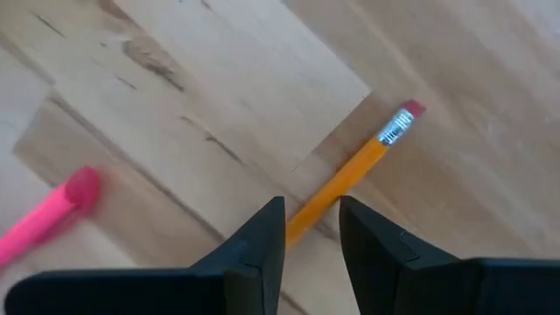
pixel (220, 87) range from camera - 11.4 centimeters
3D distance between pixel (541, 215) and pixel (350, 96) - 8.5 centimeters
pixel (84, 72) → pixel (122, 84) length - 1.8 centimeters
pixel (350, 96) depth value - 10.8 centimeters
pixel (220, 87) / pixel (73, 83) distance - 6.7 centimeters
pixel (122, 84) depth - 12.0 centimeters
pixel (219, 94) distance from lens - 11.5 centimeters
